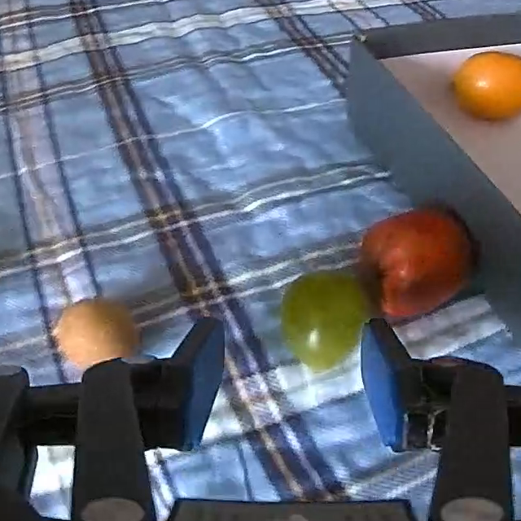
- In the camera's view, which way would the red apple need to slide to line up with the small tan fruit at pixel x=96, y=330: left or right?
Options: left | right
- left
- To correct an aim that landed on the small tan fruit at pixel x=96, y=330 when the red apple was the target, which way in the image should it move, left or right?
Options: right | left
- right
